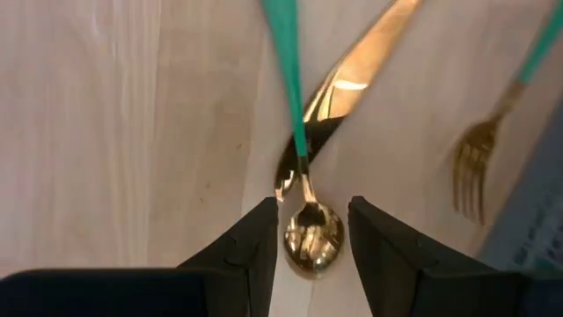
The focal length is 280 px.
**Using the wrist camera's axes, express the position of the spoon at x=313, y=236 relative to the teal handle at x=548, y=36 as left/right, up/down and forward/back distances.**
left: 0.125 m, down: 0.106 m, back: 0.000 m

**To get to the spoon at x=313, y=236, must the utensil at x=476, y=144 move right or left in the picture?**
left

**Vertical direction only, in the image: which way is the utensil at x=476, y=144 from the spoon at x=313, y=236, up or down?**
up

